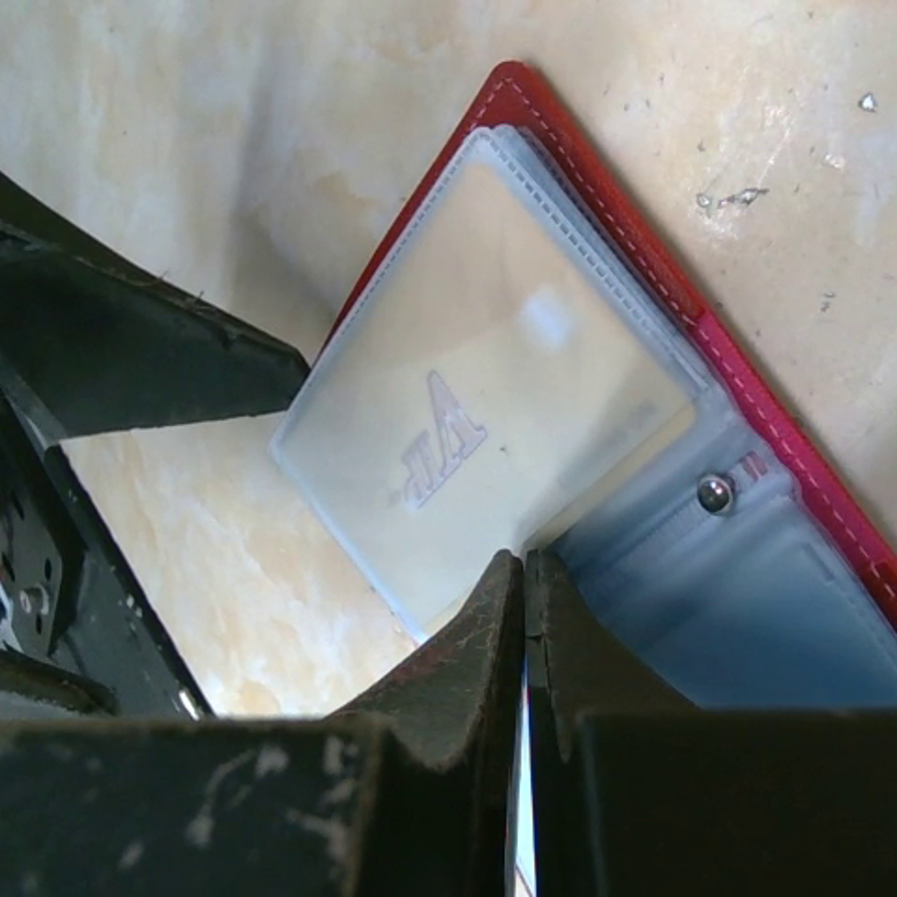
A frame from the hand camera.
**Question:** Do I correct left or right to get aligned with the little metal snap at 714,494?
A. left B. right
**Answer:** B

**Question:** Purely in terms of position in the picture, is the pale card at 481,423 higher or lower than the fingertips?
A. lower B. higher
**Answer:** B

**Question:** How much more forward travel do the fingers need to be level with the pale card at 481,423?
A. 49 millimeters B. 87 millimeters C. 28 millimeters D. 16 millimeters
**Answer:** D

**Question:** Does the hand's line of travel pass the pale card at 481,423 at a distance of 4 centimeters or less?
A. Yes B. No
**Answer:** A

